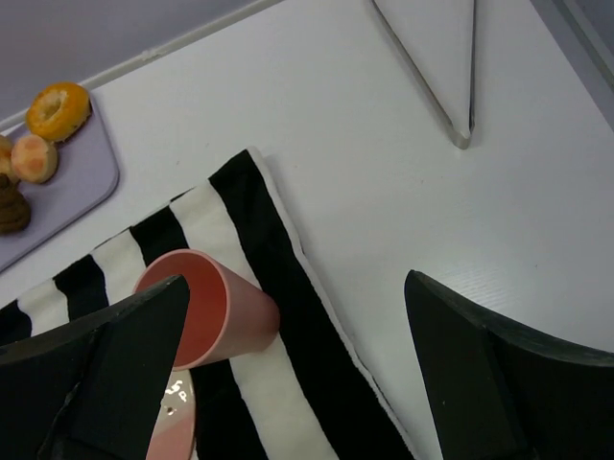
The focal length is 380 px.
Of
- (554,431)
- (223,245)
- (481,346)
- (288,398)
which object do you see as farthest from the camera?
(223,245)

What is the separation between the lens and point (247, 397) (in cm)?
36.0

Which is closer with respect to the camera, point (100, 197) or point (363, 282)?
point (363, 282)

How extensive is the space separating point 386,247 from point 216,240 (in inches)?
7.38

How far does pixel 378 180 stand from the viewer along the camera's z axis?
15.70 inches

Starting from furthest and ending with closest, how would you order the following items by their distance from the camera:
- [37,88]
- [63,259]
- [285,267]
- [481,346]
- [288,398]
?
[37,88] → [63,259] → [285,267] → [288,398] → [481,346]

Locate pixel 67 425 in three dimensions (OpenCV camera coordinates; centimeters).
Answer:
(-4.9, 4.0, 7.7)

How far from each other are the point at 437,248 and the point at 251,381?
219 mm

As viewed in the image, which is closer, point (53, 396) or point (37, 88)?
point (53, 396)

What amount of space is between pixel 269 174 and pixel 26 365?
1.185 feet

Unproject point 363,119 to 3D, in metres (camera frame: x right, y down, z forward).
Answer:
(0.061, -0.128, 0.428)

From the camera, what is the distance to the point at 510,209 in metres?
0.351

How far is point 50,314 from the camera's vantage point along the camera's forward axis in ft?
1.506

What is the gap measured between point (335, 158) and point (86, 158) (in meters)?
0.365

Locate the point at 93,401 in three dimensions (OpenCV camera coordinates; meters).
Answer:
(-0.049, 0.038, 0.086)

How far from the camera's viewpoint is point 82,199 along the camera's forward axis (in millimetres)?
513

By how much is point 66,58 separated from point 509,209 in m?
0.638

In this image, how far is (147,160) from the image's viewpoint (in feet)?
1.653

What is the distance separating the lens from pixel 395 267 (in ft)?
1.197

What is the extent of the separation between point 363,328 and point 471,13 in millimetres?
376

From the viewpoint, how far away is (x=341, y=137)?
429 mm

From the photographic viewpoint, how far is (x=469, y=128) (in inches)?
15.18
